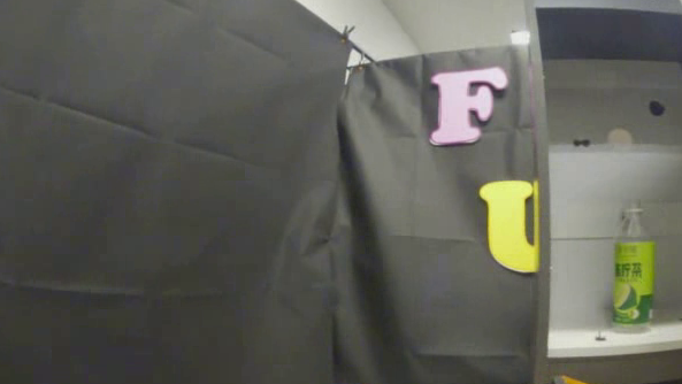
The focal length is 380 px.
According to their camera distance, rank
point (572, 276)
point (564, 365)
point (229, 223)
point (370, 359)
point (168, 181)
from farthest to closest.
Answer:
point (370, 359)
point (229, 223)
point (168, 181)
point (572, 276)
point (564, 365)

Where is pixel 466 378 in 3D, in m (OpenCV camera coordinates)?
(0.335, 0.646, 0.930)

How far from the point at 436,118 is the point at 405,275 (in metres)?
0.676

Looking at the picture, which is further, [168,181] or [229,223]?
[229,223]

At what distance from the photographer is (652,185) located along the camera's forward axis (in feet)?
1.859

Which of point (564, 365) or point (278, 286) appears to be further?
point (278, 286)

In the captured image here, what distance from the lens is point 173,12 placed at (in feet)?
2.715

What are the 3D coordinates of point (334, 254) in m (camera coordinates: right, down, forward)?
(-0.029, 0.240, 1.246)

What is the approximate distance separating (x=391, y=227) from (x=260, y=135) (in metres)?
0.546

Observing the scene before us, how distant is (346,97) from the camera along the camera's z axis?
150.3 cm

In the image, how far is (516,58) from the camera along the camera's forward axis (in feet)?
4.105

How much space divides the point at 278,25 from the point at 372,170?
2.295 feet

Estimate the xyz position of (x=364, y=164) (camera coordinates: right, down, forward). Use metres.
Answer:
(0.082, -0.110, 1.328)

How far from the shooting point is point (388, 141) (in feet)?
4.540

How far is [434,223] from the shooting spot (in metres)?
1.174

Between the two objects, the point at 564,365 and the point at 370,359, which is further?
the point at 370,359

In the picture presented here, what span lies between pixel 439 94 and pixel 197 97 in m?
0.916

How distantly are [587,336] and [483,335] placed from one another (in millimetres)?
599

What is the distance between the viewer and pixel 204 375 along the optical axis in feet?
2.592

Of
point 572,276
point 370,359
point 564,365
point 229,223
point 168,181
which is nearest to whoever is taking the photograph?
point 564,365

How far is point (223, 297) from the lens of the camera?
914 millimetres

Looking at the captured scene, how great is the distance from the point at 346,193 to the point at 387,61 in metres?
0.733

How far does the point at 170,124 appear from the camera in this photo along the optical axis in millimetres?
854
